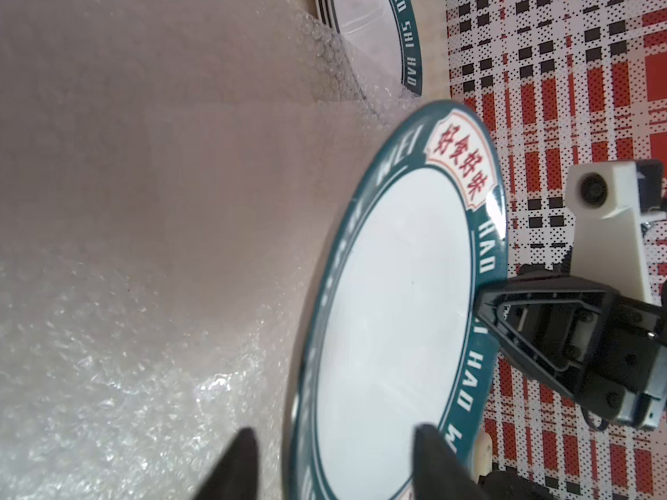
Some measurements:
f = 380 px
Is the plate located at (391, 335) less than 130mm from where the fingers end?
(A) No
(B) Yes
B
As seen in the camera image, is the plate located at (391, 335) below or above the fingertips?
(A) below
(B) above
B
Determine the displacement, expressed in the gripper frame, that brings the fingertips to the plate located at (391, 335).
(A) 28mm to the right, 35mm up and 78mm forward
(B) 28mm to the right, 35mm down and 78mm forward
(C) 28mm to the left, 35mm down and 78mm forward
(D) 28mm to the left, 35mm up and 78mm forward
B
